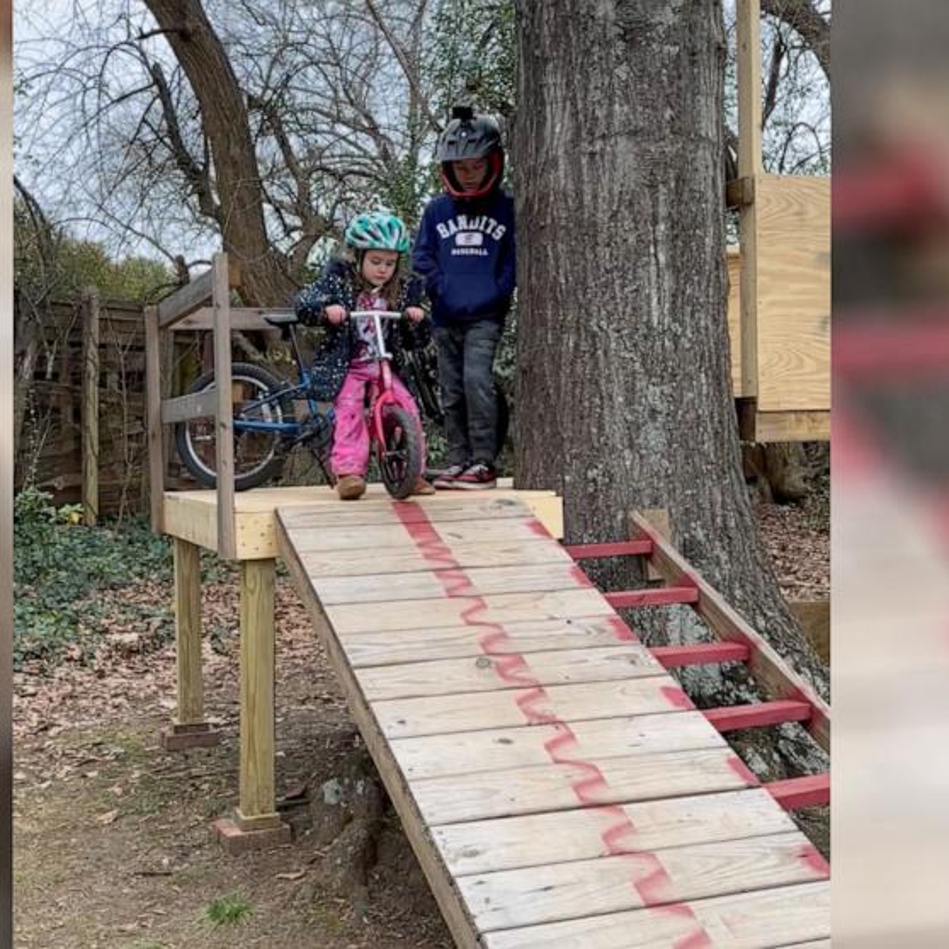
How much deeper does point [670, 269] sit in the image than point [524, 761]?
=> About 1.23 metres.
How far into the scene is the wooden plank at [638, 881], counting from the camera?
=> About 4.33 metres.
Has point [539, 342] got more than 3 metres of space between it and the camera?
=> Yes.
